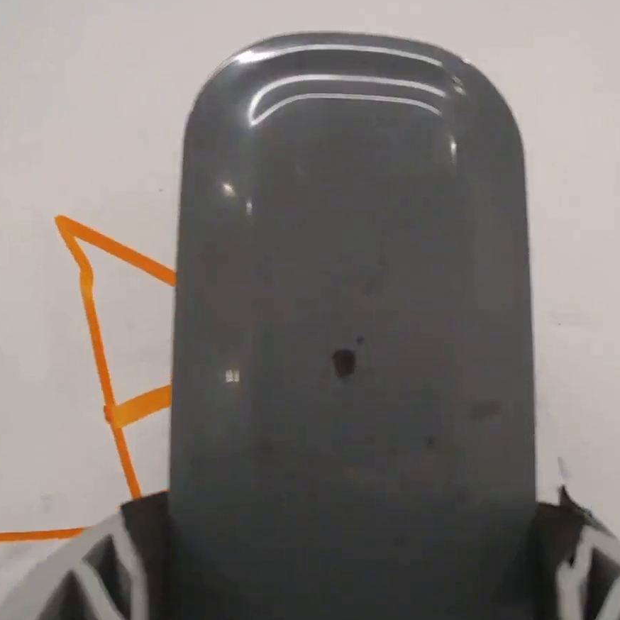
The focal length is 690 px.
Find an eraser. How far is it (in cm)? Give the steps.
Pixel: (345, 389)
Edges: (171, 414), (534, 414)
Apparent size = 534 - 171 = 363 px
Actual size ≈ 5.8 cm
Depth = focal length × actual size / apparent size = 690 × 5.8 / 363 = 11.0 cm
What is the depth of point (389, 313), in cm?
11.0
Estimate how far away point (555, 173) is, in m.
0.181
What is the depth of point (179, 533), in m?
0.106
